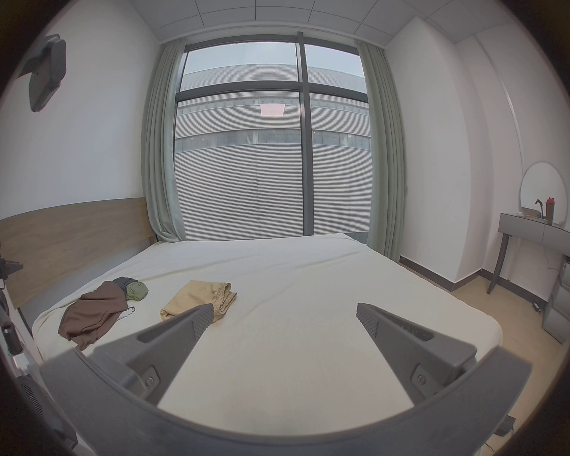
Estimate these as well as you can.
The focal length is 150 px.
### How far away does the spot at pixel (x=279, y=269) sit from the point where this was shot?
33.2 inches

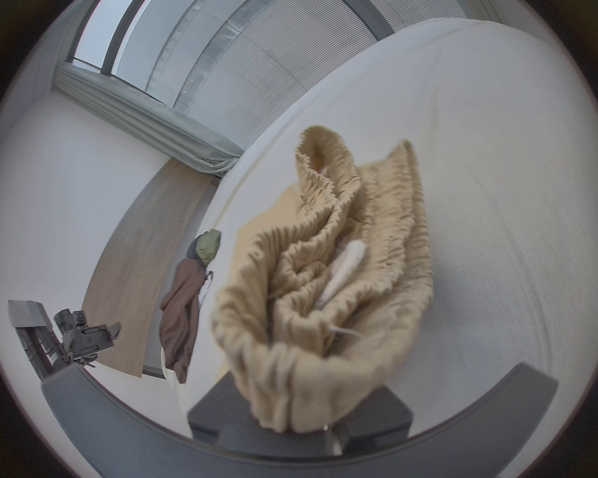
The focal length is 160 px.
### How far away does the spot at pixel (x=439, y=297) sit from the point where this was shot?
2.8 inches

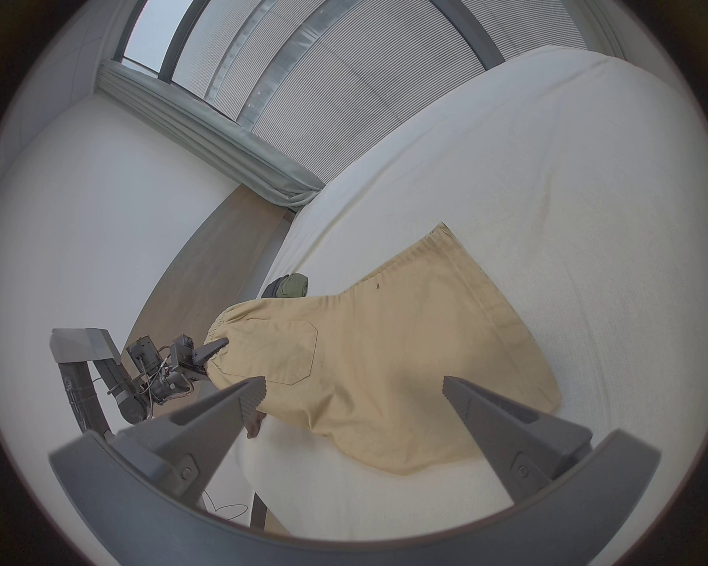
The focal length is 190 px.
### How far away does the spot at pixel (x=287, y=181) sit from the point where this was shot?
45.2 inches

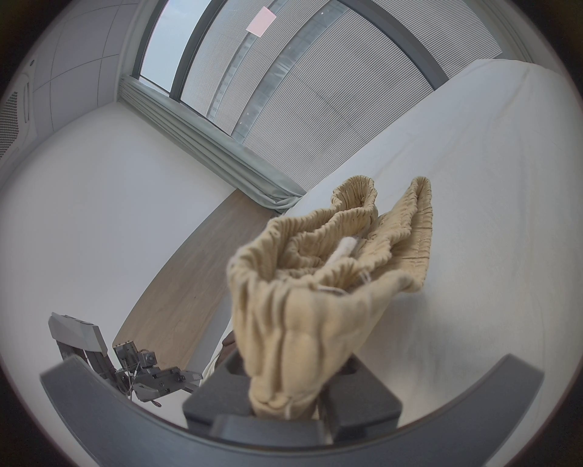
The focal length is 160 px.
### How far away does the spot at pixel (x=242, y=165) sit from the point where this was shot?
46.3 inches

